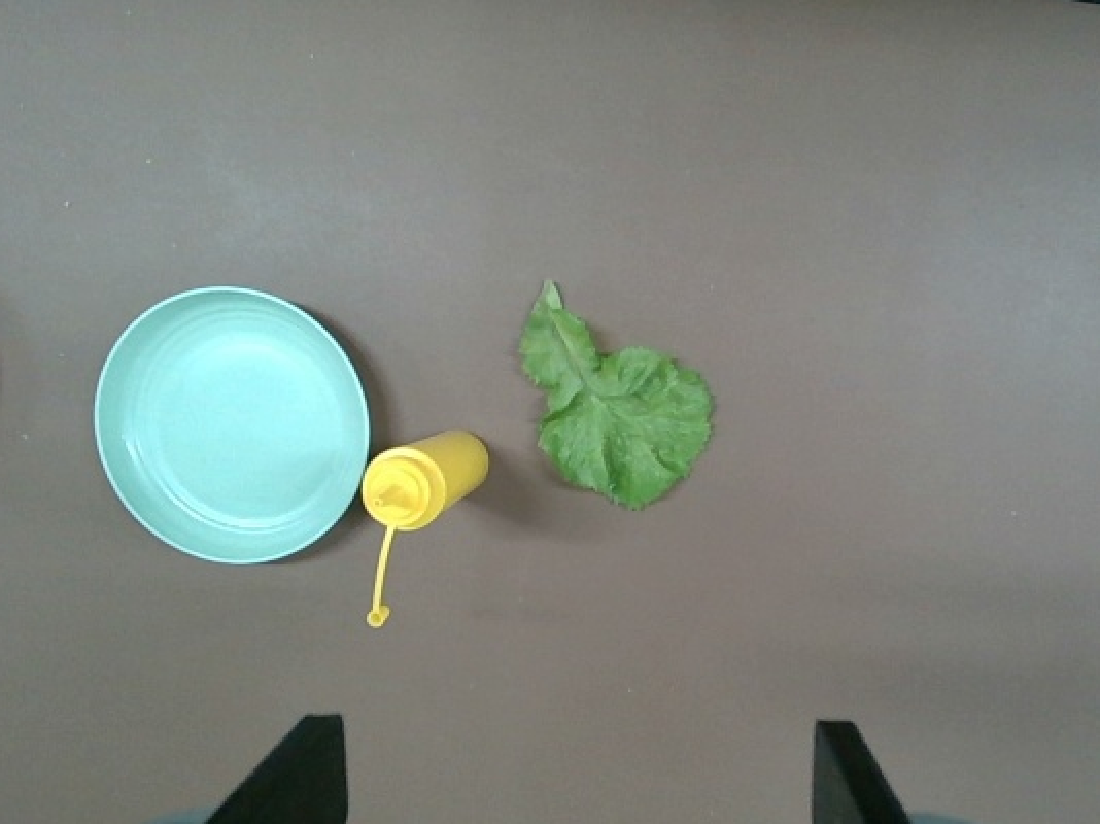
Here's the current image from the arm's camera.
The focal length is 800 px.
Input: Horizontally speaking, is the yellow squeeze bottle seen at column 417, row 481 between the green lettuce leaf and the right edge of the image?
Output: no
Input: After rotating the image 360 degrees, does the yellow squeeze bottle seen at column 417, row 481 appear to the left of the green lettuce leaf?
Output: yes
